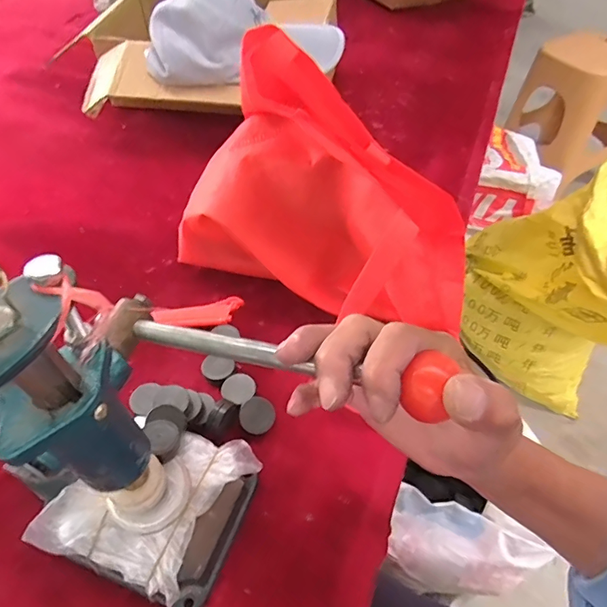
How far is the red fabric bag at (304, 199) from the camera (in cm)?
45.4
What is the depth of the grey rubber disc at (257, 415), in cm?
42.3
